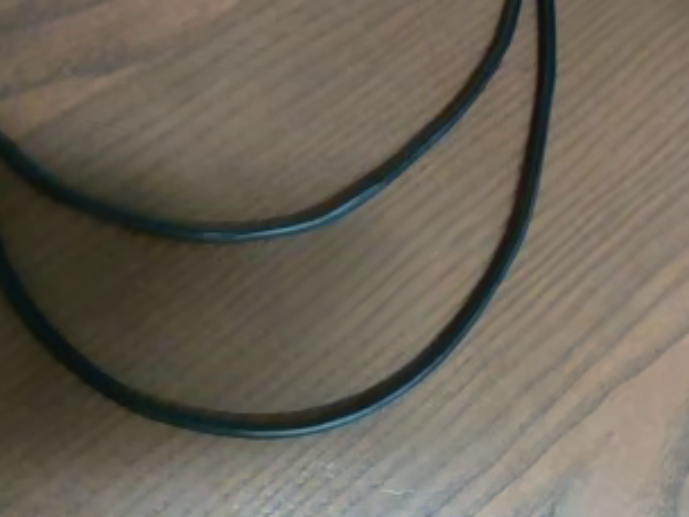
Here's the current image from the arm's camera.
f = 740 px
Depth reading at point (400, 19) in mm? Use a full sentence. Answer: Point (400, 19) has a depth from the camera of 251 mm.
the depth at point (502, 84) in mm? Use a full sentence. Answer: Point (502, 84) sits 256 mm from the camera.
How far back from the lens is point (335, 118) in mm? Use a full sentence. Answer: Point (335, 118) appears at a camera distance of 236 mm.
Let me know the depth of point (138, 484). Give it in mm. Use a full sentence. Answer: From where the picture was taken, point (138, 484) is about 194 mm away.
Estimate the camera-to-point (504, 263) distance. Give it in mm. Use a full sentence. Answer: The camera sees point (504, 263) at a depth of 237 mm.
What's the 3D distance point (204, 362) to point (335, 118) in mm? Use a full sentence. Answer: A string stretched from point (204, 362) to point (335, 118) would measure 86 mm.
